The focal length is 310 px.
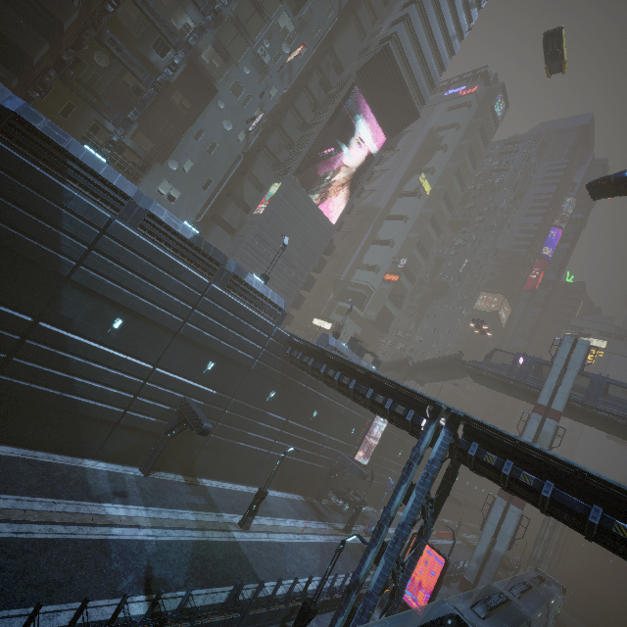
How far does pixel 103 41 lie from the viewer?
2186 cm

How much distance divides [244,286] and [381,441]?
26.0 metres

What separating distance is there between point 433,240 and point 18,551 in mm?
67901

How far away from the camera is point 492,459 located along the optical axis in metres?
12.9

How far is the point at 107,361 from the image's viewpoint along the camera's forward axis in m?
16.8

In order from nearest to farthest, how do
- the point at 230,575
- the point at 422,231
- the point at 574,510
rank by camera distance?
1. the point at 574,510
2. the point at 230,575
3. the point at 422,231

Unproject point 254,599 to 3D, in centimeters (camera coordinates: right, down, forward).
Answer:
(-262, 1263, 1386)

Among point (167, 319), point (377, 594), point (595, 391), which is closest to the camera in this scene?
point (377, 594)

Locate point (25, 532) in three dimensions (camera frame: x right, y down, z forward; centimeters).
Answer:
(-1060, 808, 1156)

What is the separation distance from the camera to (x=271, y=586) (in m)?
16.0

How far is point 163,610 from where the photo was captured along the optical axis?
11.6 m

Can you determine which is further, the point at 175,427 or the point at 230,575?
the point at 175,427

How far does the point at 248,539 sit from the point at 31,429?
13040 millimetres

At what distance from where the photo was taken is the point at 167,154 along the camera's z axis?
29.9 m

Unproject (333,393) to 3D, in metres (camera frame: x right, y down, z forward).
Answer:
(1.86, 7.41, 29.08)

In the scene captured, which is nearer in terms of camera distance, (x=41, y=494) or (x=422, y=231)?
(x=41, y=494)

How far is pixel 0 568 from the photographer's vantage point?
9.99m

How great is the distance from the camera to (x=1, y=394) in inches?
570

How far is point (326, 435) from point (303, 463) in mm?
3307

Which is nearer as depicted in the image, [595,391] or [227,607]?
[227,607]

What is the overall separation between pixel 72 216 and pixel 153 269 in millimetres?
4190

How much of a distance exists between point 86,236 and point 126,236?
5.57 feet

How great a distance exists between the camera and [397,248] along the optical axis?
202 ft
